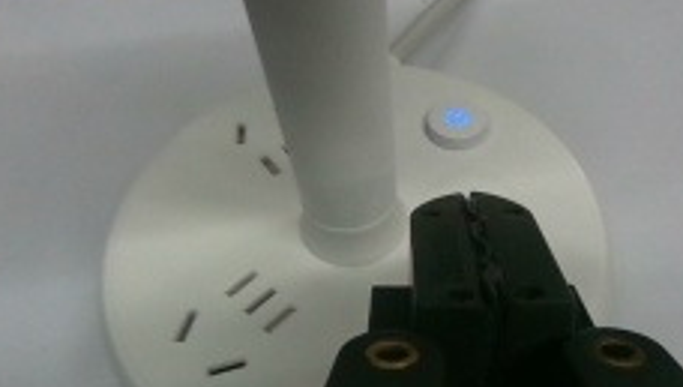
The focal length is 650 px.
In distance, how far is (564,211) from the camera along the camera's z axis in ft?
0.49

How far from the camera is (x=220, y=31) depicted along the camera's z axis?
0.840ft

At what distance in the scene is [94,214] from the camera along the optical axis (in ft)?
0.67

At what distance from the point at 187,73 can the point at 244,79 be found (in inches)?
0.86

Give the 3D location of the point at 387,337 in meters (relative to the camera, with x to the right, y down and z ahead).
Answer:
(0.006, 0.017, 0.075)

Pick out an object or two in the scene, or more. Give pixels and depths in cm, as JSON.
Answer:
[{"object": "small round button", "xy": [453, 121], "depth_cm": 16.6}, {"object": "stem", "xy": [316, 49], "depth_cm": 10.5}]

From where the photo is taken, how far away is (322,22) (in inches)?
3.98

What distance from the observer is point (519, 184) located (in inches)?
6.07

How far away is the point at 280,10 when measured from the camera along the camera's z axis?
101mm

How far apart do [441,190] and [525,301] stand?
79 mm

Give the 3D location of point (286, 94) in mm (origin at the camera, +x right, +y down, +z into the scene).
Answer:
(-9, -17, 116)

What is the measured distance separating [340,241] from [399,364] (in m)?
0.07

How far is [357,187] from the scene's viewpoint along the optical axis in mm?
131

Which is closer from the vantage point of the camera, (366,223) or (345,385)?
(345,385)

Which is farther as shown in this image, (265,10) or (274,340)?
(274,340)

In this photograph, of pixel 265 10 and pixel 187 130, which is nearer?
pixel 265 10

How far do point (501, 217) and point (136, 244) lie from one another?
3.56 inches

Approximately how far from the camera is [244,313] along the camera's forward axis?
0.457ft
